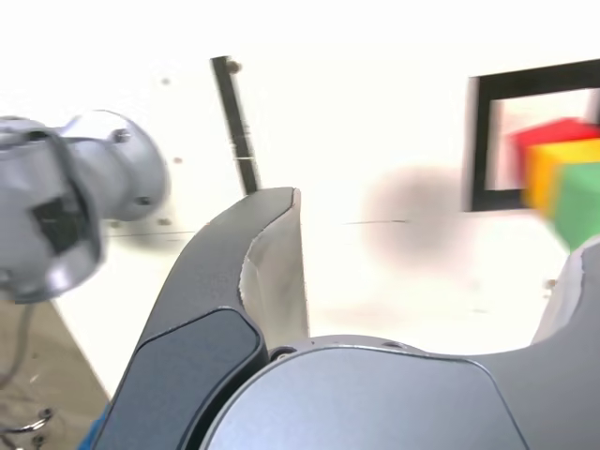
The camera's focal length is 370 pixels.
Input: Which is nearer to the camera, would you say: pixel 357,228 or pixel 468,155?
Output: Pixel 468,155
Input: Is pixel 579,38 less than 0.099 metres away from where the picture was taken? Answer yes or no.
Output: No
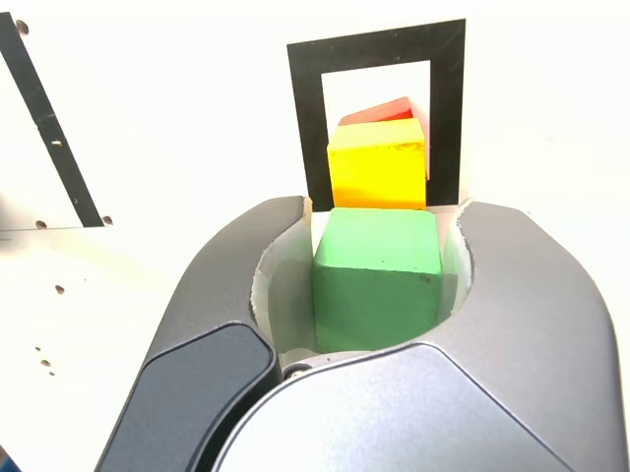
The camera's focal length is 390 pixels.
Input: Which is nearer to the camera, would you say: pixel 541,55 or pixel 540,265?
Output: Pixel 540,265
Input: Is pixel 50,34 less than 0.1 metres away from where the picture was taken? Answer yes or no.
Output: No
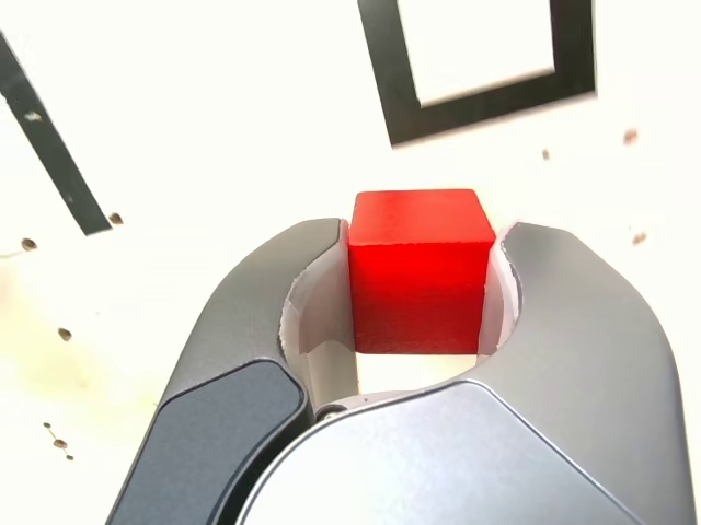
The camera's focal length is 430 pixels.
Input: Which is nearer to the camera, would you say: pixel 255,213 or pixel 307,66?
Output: Pixel 307,66
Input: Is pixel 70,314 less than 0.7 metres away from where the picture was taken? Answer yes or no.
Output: Yes
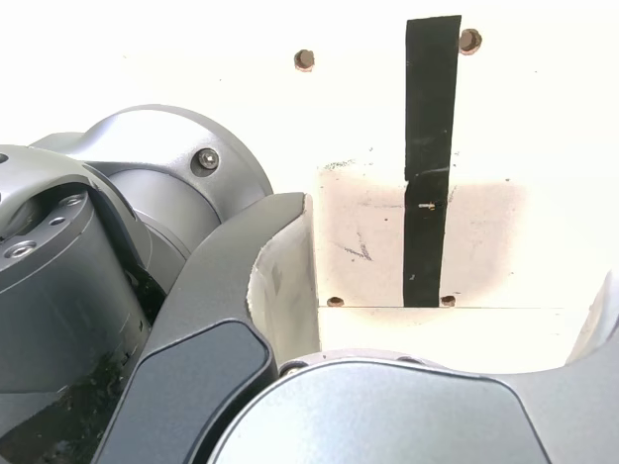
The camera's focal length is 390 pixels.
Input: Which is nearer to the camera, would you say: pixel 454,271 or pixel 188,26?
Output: Pixel 188,26
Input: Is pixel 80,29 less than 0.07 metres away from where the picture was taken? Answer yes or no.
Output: No
